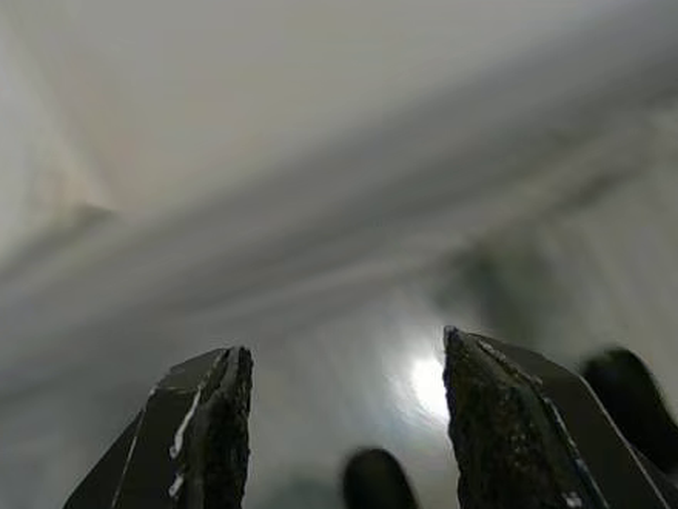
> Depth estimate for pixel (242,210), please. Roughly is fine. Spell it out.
Twenty-four centimetres
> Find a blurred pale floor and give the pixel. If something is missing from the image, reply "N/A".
(654,239)
